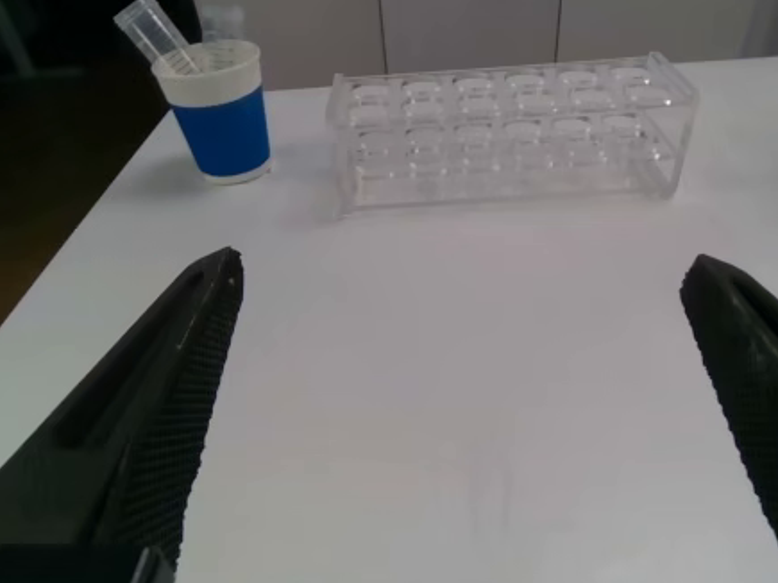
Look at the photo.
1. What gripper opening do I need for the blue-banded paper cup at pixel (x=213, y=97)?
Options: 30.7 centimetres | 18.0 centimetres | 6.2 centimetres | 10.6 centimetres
6.2 centimetres
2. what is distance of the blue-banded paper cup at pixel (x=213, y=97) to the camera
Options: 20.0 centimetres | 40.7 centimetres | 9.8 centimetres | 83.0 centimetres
40.7 centimetres
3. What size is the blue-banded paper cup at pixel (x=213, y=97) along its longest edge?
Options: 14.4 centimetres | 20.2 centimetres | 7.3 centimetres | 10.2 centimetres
10.2 centimetres
